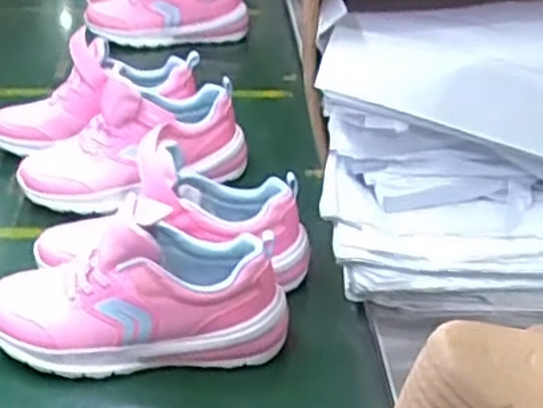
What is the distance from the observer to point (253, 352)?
27.71 inches

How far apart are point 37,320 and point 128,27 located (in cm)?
64.9

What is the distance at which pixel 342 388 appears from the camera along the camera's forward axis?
716 millimetres

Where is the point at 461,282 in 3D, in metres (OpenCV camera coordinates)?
(0.175, 0.072, 0.720)

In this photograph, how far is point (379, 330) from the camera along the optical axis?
0.759 m

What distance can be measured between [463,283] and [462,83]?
188mm

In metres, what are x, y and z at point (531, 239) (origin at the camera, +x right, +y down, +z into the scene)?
(0.244, 0.034, 0.734)

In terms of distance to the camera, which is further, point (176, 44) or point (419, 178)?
point (176, 44)

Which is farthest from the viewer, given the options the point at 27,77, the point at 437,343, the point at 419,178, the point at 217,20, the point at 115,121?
the point at 27,77

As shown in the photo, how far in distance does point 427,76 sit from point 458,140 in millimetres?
68

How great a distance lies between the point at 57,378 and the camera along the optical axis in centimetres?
68.7

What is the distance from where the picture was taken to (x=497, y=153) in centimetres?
74.0

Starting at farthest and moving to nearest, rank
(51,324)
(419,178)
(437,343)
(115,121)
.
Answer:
1. (115,121)
2. (419,178)
3. (51,324)
4. (437,343)

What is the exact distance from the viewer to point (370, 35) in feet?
2.360

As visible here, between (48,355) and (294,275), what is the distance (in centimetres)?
24.9

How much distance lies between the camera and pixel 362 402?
2.282ft

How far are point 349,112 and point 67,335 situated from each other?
32.1cm

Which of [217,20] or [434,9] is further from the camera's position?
[217,20]

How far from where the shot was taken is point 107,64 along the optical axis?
923 mm

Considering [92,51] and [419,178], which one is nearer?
[419,178]

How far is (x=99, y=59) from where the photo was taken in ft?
2.960

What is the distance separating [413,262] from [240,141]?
0.294m

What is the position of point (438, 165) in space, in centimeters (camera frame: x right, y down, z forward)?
(16.1, -3.7, 75.4)
